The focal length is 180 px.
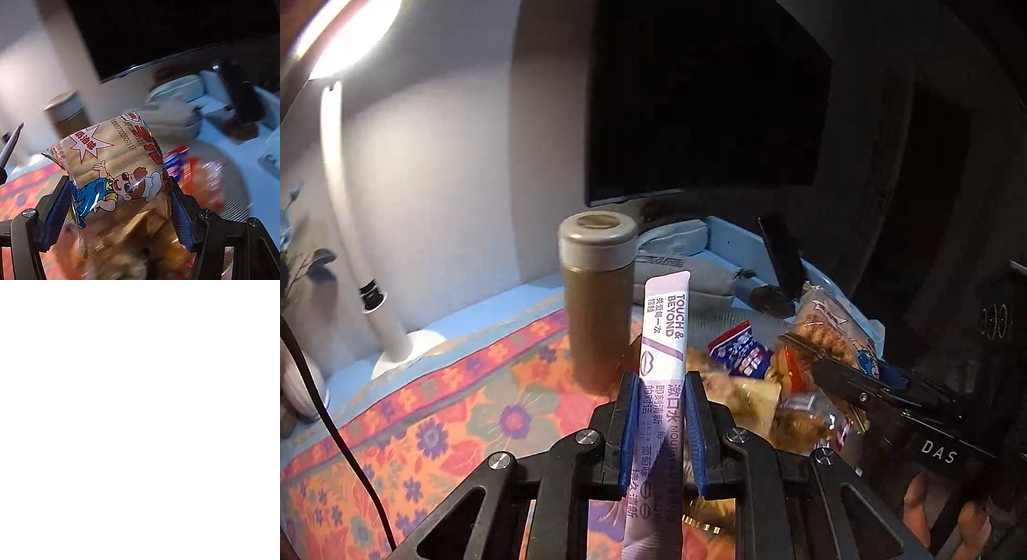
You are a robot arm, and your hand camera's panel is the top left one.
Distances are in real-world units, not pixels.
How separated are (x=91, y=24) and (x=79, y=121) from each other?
26.3 cm

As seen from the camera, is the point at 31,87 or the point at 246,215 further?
the point at 31,87

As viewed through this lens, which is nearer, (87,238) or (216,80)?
(87,238)

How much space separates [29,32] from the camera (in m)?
0.372

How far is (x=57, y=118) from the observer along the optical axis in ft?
0.836

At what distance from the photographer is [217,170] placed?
0.659ft

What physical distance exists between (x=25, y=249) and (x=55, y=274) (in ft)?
0.835

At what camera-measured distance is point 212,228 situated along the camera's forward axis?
0.072m

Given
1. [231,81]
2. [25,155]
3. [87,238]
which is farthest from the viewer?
[25,155]

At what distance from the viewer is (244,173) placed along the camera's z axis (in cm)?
28.1

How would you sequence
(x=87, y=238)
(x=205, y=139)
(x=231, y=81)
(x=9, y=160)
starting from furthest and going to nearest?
(x=9, y=160) > (x=205, y=139) > (x=231, y=81) > (x=87, y=238)

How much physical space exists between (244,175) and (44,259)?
0.394 metres

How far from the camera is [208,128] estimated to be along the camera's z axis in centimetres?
41.9

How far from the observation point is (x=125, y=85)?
22.03 inches

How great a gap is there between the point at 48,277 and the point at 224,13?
0.811 metres

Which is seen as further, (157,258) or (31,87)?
(31,87)

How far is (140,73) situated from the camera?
55.5 cm

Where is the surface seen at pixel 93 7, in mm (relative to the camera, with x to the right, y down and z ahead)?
(-101, -322, 323)

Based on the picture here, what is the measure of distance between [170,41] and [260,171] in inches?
15.33

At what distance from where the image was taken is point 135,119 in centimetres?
13.4

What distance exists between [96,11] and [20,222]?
0.447 m

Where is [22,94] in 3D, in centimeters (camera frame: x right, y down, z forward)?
(-37.3, -14.7, 45.7)

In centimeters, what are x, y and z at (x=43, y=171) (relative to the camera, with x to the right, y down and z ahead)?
(-26.9, 9.3, 43.4)
